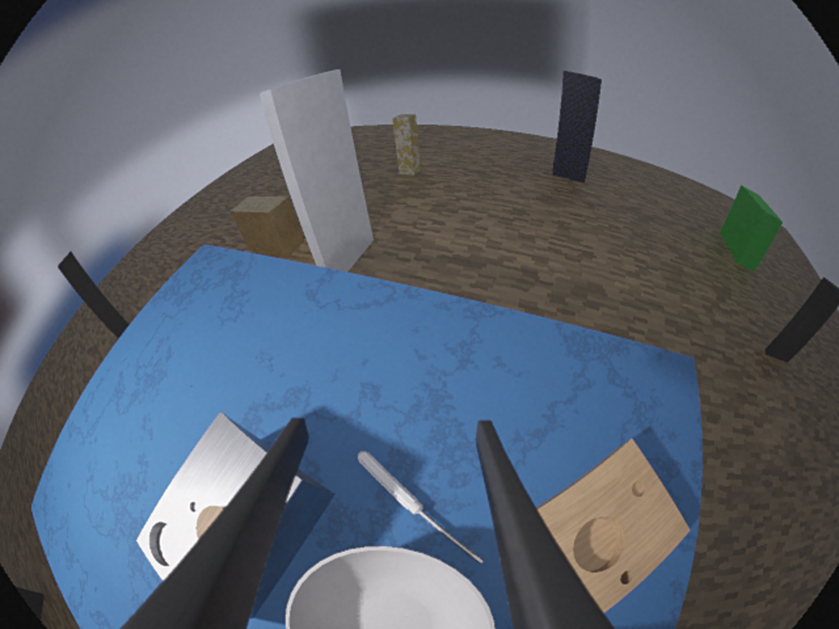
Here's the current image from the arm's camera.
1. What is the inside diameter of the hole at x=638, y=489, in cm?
1.5
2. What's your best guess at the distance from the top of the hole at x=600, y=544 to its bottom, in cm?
1.5
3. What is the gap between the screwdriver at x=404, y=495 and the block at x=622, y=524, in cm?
3.2
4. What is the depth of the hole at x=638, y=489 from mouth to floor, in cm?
0.5
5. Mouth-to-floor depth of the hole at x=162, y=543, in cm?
1.0
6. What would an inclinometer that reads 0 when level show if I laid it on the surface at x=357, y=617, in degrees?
4
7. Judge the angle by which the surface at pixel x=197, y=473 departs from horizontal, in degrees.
0
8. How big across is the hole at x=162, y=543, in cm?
4.3
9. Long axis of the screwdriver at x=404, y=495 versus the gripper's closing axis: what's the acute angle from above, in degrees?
45
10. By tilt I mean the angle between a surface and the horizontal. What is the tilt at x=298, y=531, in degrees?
90
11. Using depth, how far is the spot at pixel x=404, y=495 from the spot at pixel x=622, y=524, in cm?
19.4
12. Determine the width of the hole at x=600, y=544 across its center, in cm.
5.0
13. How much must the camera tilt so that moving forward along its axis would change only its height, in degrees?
41
